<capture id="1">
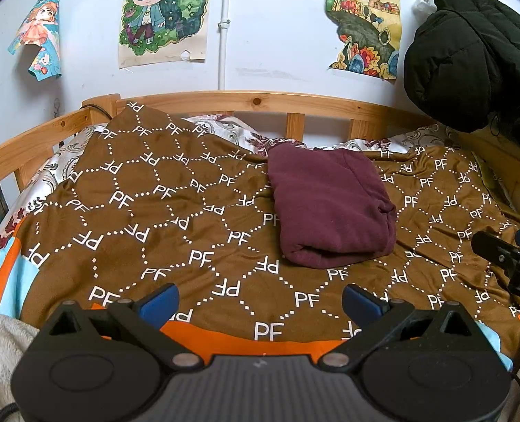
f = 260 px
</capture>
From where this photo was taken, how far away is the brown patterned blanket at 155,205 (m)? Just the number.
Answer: 0.379
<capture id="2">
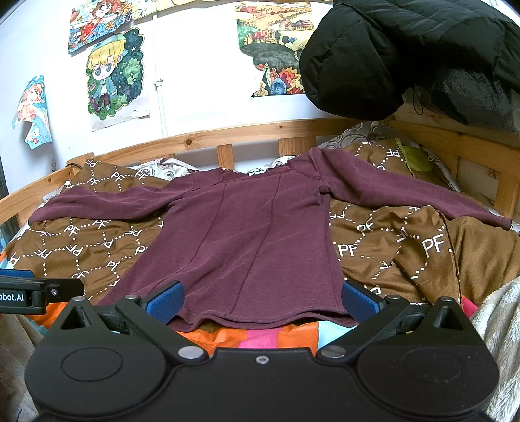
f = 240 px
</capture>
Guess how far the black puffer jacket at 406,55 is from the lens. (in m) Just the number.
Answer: 0.340
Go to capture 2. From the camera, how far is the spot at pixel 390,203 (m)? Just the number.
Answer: 0.388
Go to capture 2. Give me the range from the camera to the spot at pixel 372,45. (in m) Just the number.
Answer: 0.355
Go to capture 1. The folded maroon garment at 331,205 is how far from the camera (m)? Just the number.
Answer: 0.381
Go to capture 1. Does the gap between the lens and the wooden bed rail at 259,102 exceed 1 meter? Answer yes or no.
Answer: No
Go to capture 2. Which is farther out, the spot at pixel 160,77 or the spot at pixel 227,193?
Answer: spot at pixel 160,77
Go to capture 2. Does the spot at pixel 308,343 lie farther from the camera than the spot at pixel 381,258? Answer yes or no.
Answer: No
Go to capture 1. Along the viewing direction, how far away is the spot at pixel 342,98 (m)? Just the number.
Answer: 0.697
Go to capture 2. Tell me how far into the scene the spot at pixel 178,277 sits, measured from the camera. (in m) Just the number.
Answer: 0.352
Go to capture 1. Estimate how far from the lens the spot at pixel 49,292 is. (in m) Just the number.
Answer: 0.182
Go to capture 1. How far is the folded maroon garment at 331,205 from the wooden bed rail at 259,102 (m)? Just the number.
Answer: 0.391
